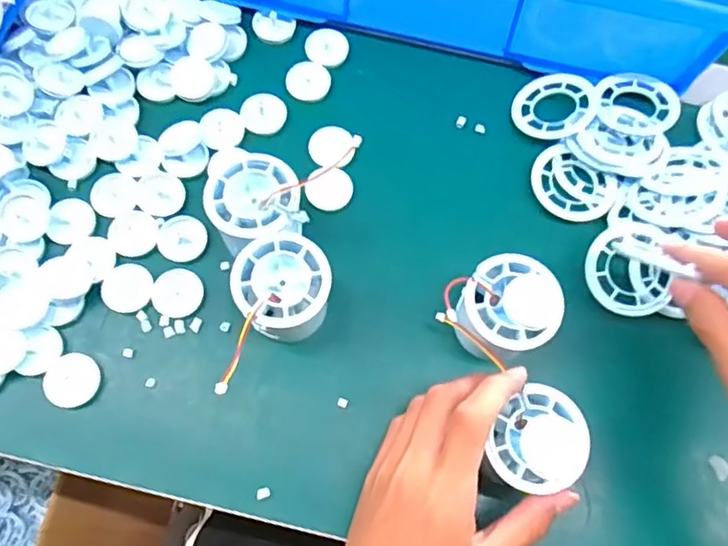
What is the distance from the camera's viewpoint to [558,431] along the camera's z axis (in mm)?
326

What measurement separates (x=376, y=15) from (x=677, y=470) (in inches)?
14.91

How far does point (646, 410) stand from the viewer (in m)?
0.40

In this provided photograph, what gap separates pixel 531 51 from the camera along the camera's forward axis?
0.45 m

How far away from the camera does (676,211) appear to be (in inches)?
15.79

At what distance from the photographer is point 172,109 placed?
429 millimetres

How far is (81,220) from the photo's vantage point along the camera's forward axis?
403 mm

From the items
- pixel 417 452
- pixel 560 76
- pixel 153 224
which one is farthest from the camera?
pixel 560 76

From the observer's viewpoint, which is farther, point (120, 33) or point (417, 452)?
point (120, 33)

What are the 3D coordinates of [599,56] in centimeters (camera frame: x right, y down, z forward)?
(17.1, -15.7, 44.2)

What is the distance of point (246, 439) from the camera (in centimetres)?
37.1

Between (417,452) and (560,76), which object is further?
(560,76)

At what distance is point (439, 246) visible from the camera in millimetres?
410

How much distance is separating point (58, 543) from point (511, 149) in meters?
0.60

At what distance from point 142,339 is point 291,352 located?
0.09 metres

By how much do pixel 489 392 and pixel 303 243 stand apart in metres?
0.13

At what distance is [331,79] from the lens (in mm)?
443

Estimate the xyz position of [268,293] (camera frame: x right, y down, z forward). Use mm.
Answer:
(-55, 11, 348)

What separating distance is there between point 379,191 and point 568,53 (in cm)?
17.5

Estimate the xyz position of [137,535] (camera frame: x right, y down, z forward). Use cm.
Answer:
(-26.6, 30.9, 71.9)

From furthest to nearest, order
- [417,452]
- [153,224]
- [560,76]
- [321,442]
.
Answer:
1. [560,76]
2. [153,224]
3. [321,442]
4. [417,452]

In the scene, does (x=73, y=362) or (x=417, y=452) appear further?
(x=73, y=362)

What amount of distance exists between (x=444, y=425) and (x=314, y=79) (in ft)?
0.86
